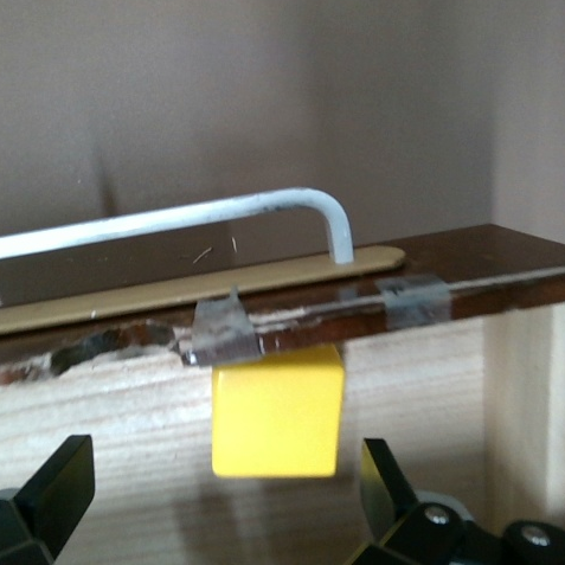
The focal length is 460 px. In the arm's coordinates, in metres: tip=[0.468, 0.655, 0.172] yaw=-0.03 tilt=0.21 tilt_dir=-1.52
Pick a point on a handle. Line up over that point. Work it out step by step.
Handle: pixel (117, 233)
Spot straight below the gripper: (232, 436)
Error right in the picture: about -0.040 m
Error up in the picture: about 0.073 m
Picture right, in the arm's axes = (cos(yaw), sin(yaw)) = (cos(-0.03), sin(-0.03)) = (1.000, -0.030)
Picture up, in the arm's axes = (-sin(yaw), cos(yaw)) = (0.030, 1.000)
Move = error right * picture right + error up * picture up = -0.040 * (1.000, -0.030) + 0.073 * (0.030, 1.000) = (-0.038, 0.074) m
New position = tip + move = (0.468, 0.655) + (-0.038, 0.074) = (0.430, 0.729) m
Distance to move = sqrt((-0.038)^2 + 0.074^2) = 0.083 m
Lined up already (within 0.02 m)? 0.083 >= 0.02, so no
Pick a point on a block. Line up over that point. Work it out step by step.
Block: pixel (276, 412)
Spot straight below the gripper: (232, 436)
Error right in the picture: about 0.016 m
Error up in the picture: about 0.010 m
Picture right, in the arm's axes = (cos(yaw), sin(yaw)) = (cos(-0.03), sin(-0.03)) = (1.000, -0.030)
Picture up, in the arm's axes = (-sin(yaw), cos(yaw)) = (0.030, 1.000)
Move = error right * picture right + error up * picture up = 0.016 * (1.000, -0.030) + 0.010 * (0.030, 1.000) = (0.016, 0.010) m
New position = tip + move = (0.468, 0.655) + (0.016, 0.010) = (0.484, 0.665) m
Distance to move = sqrt(0.016^2 + 0.010^2) = 0.019 m
Lined up already (within 0.02 m)? 0.019 < 0.02, so yes
